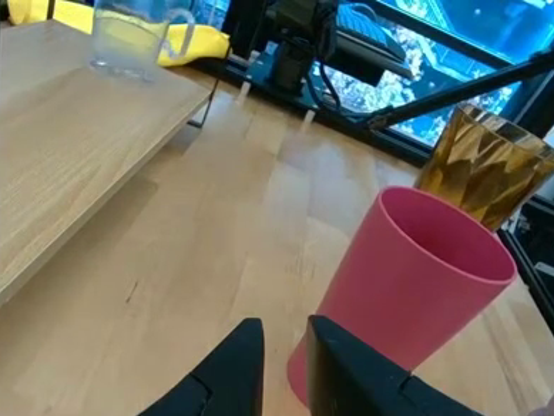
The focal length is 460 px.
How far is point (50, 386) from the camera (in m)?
0.24
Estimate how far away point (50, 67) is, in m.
0.42
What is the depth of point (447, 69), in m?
0.79
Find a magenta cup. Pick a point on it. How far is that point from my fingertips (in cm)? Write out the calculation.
Where the fingertips would meet: pixel (284, 342), depth ≈ 11.0 cm
Magenta cup: pixel (426, 269), depth ≈ 20.4 cm
Forward = object depth - fingertip depth = 20.4 - 11.0 = 9.4 cm
Right of the fingertips ≈ 7.2 cm
Down from the fingertips ≈ -1.5 cm
Straight-line distance = sqrt(forward^2 + right^2 + down^2) = sqrt(9.4^2 + 7.2^2 + (-1.5)^2) = 11.9 cm
